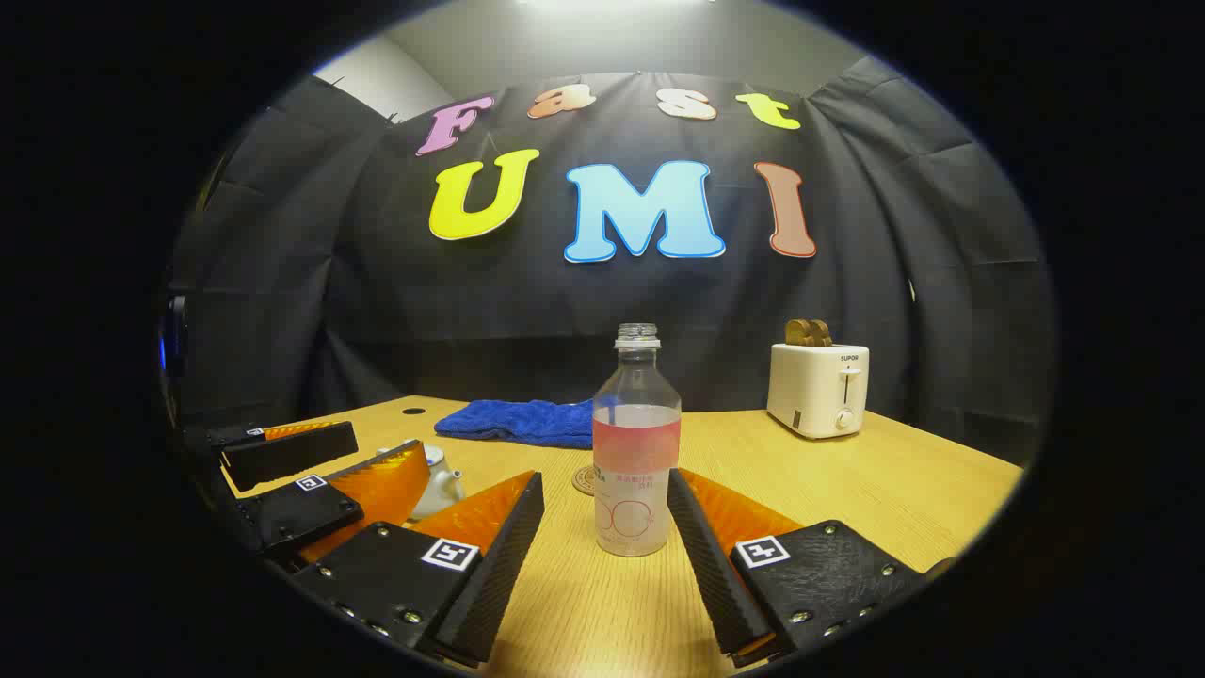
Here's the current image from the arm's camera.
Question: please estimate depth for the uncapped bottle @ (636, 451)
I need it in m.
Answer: Roughly 0.161 m.

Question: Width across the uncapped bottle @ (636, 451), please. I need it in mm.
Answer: Something like 52 mm.

